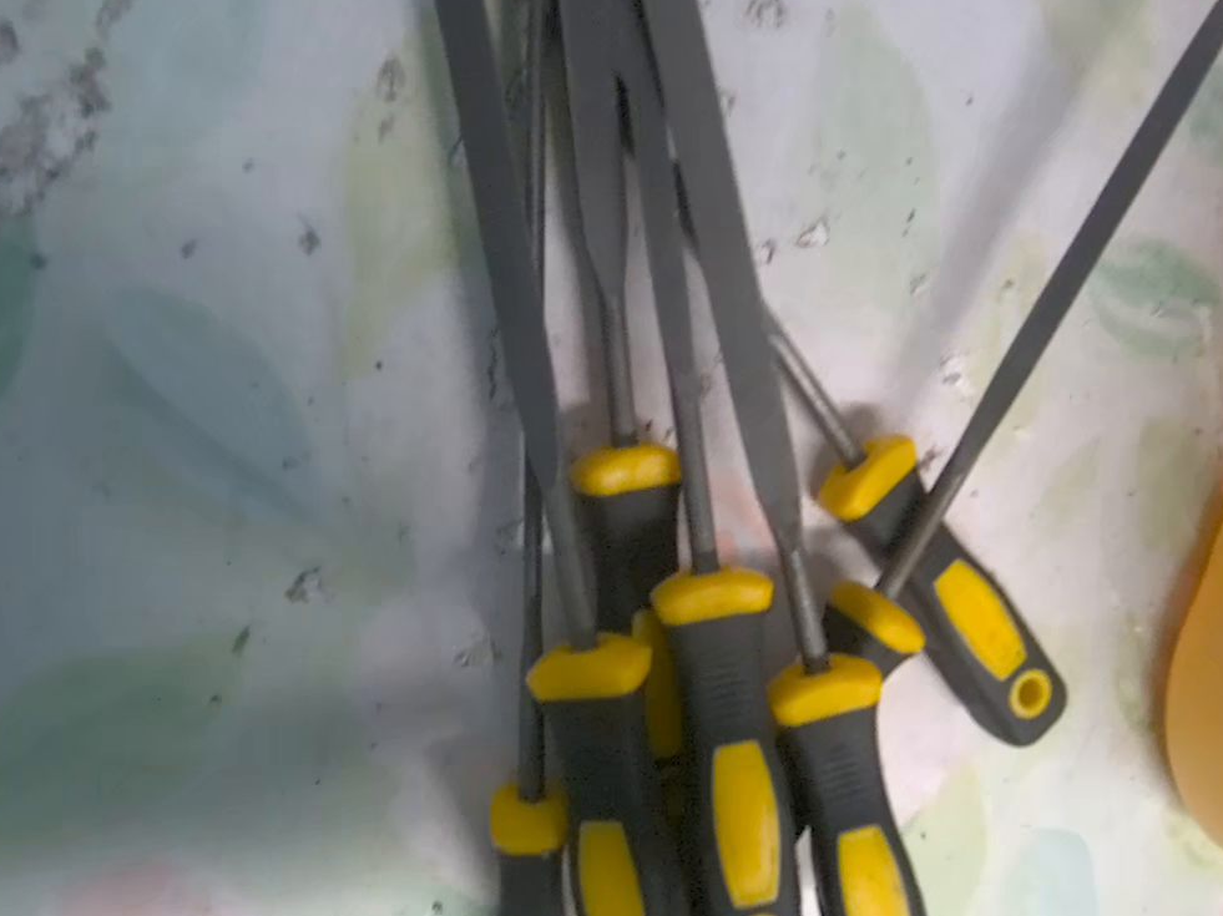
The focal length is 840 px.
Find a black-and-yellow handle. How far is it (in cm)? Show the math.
Location: (590, 686)
Edge pixels: (575, 860), (673, 844)
Apparent size = sqrt((673 - 575)^2 + (860 - 844)^2) = 99 px
Actual size ≈ 1.4 cm
Depth = focal length * actual size / apparent size = 840 * 1.4 / 99 = 11.9 cm
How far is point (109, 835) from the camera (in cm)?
11.8
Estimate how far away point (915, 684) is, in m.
0.157
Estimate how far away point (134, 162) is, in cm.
10.5
